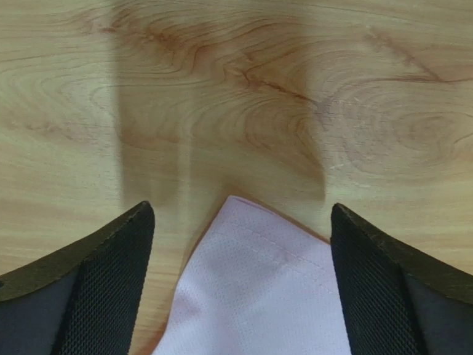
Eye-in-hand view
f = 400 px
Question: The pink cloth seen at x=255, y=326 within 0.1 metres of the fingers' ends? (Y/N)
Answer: Y.

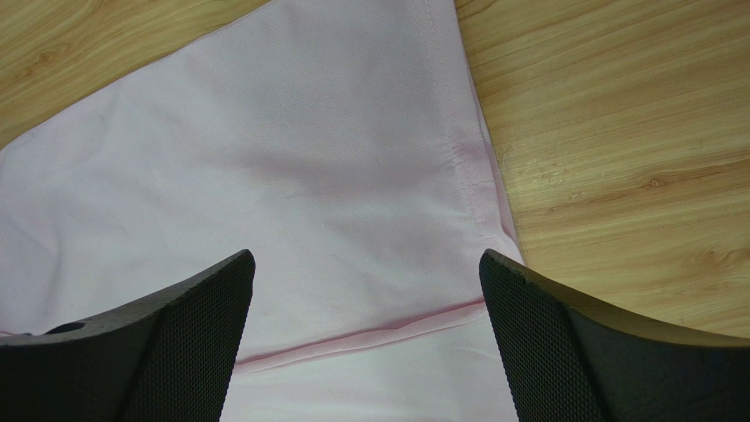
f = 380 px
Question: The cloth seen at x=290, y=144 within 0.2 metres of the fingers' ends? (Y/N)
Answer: Y.

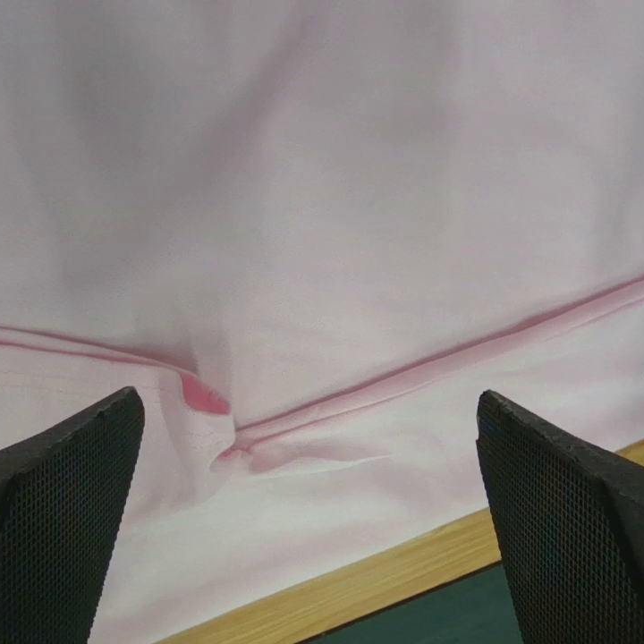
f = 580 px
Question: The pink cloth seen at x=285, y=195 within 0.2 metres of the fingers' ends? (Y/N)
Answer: Y.

